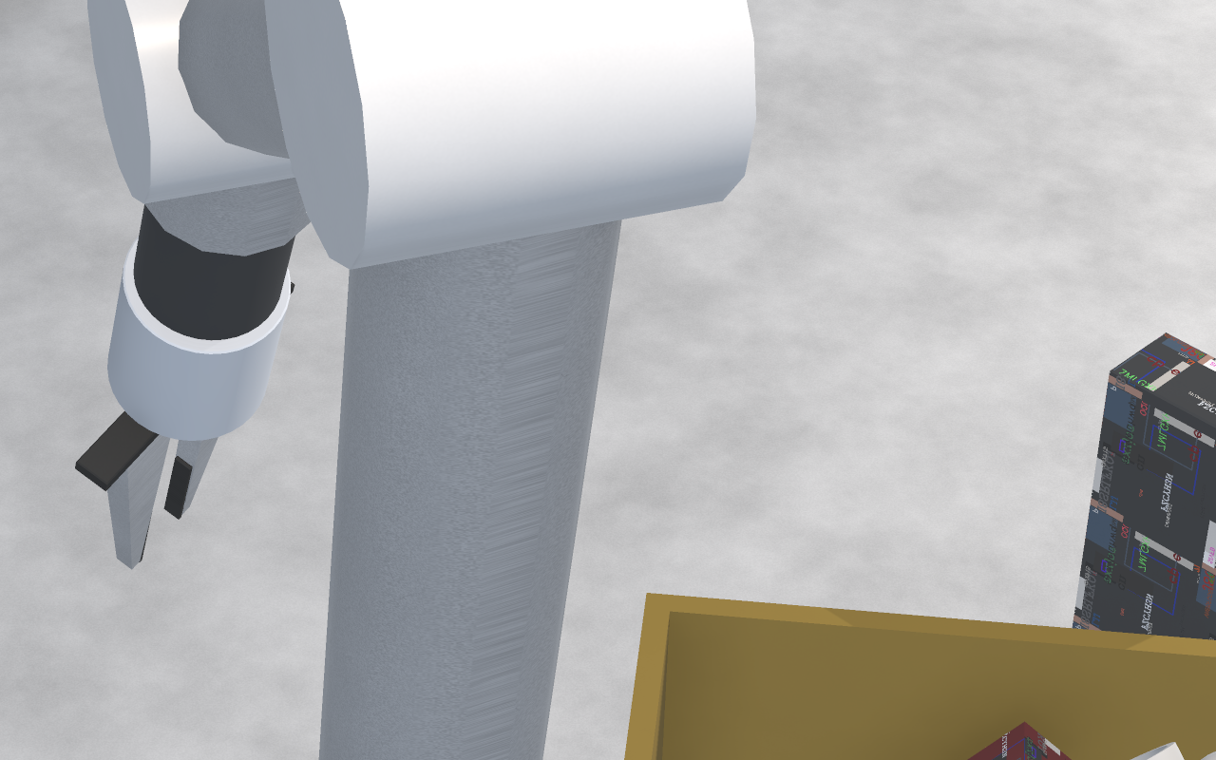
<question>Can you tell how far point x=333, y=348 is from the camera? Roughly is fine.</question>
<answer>~1.67 m</answer>
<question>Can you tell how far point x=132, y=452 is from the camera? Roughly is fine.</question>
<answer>~1.17 m</answer>
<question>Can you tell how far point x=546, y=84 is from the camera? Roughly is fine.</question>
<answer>~0.69 m</answer>
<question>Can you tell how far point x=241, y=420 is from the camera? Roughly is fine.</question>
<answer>~1.18 m</answer>
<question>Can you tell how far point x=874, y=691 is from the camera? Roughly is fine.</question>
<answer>~1.35 m</answer>
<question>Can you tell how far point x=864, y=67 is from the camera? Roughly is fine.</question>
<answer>~1.89 m</answer>
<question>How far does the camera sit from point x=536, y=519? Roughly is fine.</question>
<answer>~0.81 m</answer>
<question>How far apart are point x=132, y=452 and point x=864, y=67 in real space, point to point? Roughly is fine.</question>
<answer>~0.81 m</answer>
